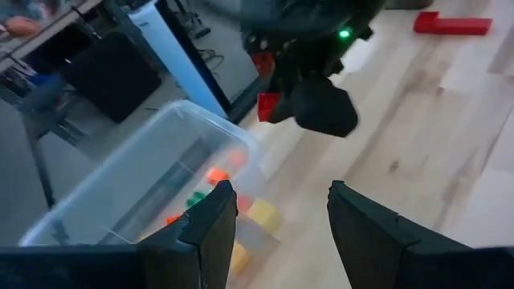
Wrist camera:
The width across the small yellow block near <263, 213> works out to 29mm.
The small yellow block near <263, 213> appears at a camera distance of 338mm.
